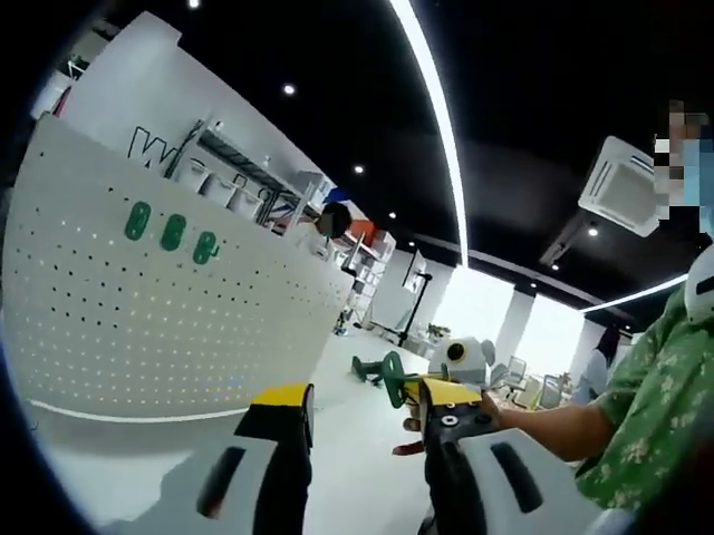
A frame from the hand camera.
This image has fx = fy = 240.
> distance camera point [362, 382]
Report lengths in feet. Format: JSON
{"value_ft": 2.9}
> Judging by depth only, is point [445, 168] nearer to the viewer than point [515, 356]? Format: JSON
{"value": true}
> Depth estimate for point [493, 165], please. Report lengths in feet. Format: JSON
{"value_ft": 7.4}
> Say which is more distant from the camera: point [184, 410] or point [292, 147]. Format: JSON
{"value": "point [292, 147]"}
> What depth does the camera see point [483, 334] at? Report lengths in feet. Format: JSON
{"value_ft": 16.4}
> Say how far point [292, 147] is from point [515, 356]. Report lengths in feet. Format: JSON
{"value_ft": 19.9}
